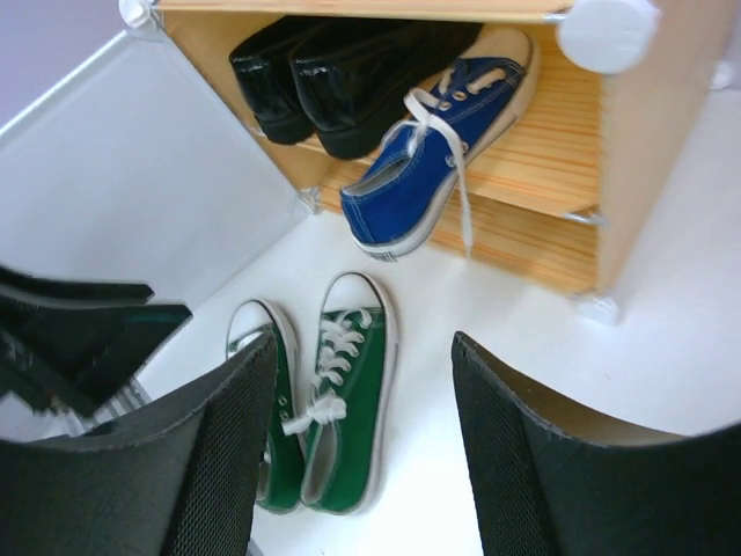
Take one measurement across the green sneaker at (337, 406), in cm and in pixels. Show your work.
Actual size ~ 24.9 cm
Edge pixels: (323, 510), (356, 273)
Size in the image = sqrt((356 - 323)**2 + (510 - 273)**2) = 239 px
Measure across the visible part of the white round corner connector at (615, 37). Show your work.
Actual size ~ 3.7 cm
Edge pixels: (558, 37), (652, 37)
Size in the image = 652 - 558 = 94 px
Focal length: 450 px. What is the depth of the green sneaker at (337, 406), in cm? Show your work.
Distance from the camera = focal length * actual size / size in the image = 450 * 24.9 / 239 = 46.9 cm
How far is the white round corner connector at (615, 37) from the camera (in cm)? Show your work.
Distance from the camera = focal length * actual size / size in the image = 450 * 3.7 / 94 = 17.7 cm
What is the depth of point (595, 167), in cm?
33.7
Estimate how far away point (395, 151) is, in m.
0.36
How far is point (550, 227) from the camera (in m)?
0.48
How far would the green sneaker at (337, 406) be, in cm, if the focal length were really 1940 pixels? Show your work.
Distance from the camera = focal length * actual size / size in the image = 1940 * 24.9 / 239 = 202.1 cm
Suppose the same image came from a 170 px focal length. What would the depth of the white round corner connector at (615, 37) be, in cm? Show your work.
Distance from the camera = focal length * actual size / size in the image = 170 * 3.7 / 94 = 6.7 cm
